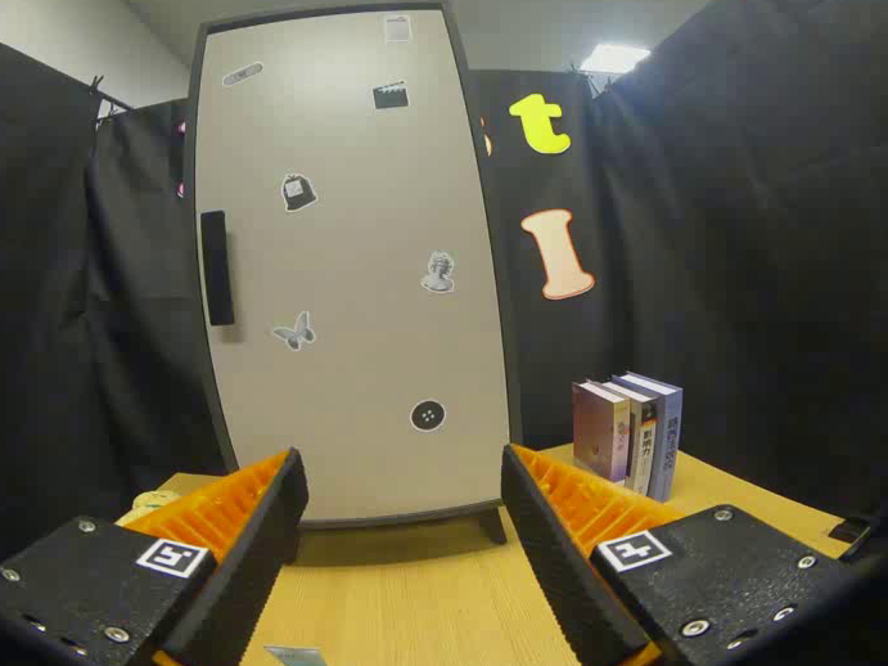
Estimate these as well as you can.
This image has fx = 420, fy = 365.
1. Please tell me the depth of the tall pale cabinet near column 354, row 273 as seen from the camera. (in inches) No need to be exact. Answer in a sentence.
Relative to the camera, the tall pale cabinet near column 354, row 273 sits at a depth of 18 inches.
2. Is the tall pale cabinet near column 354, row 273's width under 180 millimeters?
No.
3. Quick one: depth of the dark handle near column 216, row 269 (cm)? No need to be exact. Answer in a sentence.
From the viewpoint of this photo, the dark handle near column 216, row 269 is 43 centimeters away.
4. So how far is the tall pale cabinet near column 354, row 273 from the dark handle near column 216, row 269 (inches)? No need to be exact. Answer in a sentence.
The distance of the tall pale cabinet near column 354, row 273 from the dark handle near column 216, row 269 is about 6 inches.
